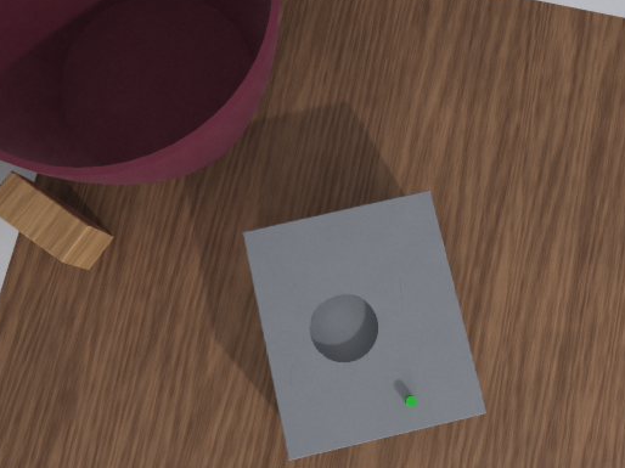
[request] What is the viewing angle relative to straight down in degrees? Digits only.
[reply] 10
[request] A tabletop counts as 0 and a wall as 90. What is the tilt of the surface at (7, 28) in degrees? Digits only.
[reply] 76
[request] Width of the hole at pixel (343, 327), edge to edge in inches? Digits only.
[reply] 1.4
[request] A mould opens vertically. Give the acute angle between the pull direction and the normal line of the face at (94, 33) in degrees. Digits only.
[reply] 0
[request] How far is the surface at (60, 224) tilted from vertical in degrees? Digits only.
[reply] 90
